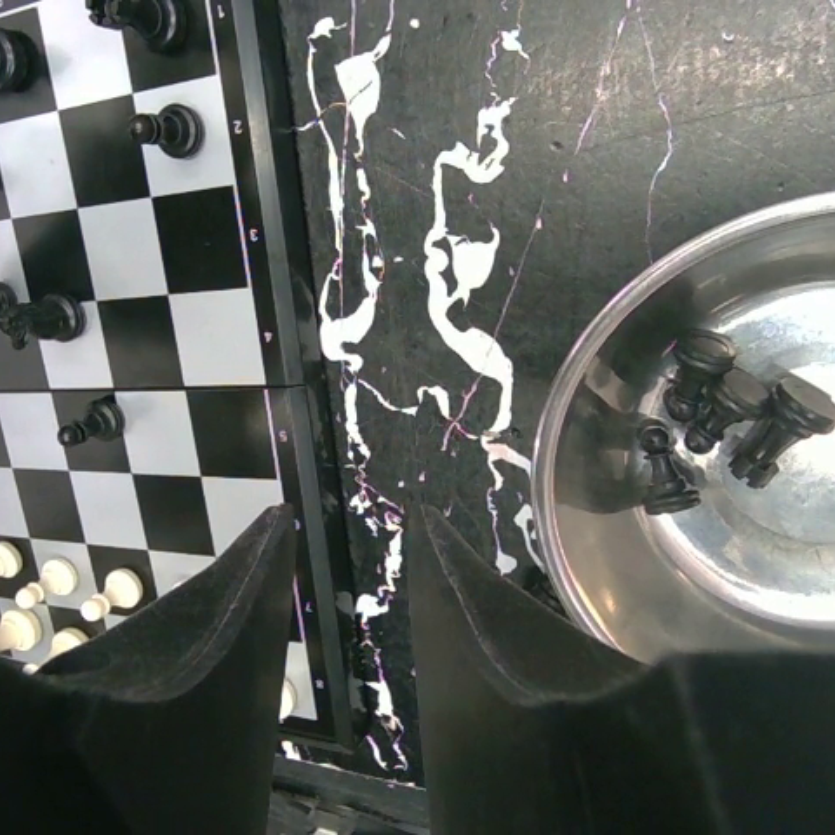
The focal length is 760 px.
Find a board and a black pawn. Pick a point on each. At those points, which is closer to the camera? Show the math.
Board: pixel (133, 230), depth ≈ 25.0 cm
Black pawn: pixel (804, 416), depth ≈ 18.6 cm
Compare the depths: 18.6 < 25.0
Closer to the camera: black pawn
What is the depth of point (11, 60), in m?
0.241
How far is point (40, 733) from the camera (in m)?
0.038
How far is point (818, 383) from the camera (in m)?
0.194
